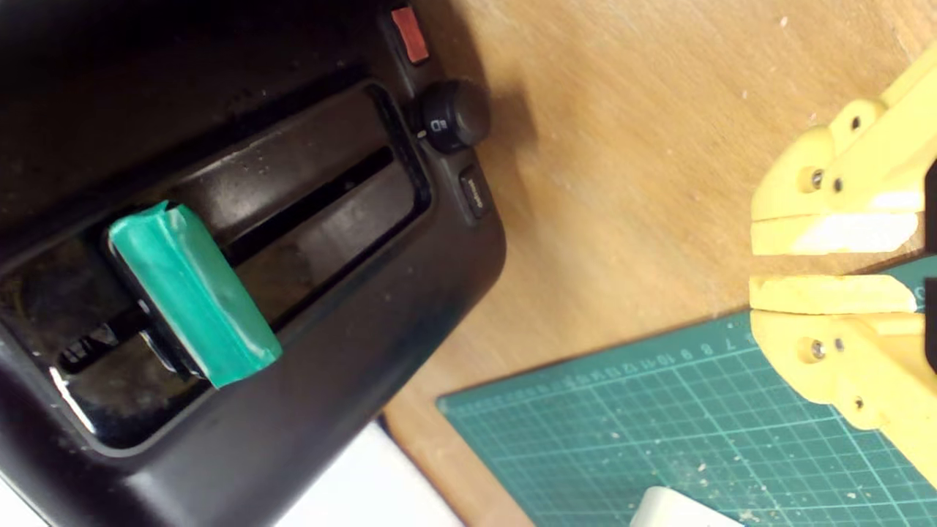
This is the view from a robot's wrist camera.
**check: width of the black knob < 6.6 cm?**
Yes

**how far is it the lever to the black knob**
15.7 cm or so.

**How far off is the lever from whoever took this picture?**
The depth is 16.6 cm.

